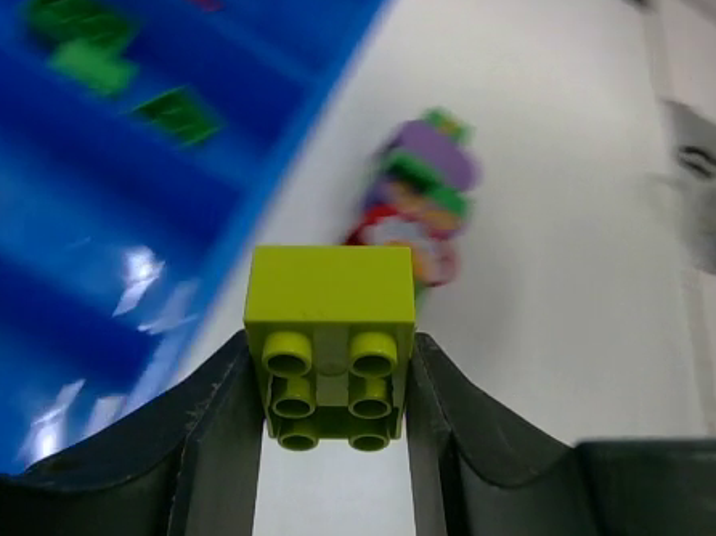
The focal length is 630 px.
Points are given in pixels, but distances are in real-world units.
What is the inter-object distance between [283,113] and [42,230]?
0.142m

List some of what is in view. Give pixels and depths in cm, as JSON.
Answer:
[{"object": "yellow brick", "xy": [331, 304], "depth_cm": 12.0}]

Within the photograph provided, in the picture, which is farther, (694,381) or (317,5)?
(694,381)

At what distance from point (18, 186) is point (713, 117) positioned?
26.23 inches

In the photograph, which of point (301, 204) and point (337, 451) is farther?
point (301, 204)

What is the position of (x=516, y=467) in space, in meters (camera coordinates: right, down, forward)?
(0.018, 0.022, 0.070)

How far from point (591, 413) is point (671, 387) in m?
0.093

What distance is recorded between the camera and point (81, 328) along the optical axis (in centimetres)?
26.2

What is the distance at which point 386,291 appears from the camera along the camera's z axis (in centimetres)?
12.3

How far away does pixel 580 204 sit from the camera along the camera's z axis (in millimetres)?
502

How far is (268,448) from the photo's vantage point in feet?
1.010

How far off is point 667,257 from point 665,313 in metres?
0.058

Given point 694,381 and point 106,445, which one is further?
point 694,381

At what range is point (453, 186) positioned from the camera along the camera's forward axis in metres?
0.398

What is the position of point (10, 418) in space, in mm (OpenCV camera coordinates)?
(-144, 62, 259)

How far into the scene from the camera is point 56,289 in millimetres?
244

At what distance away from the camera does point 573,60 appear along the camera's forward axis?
1.931ft

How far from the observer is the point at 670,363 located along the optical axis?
1.555 ft
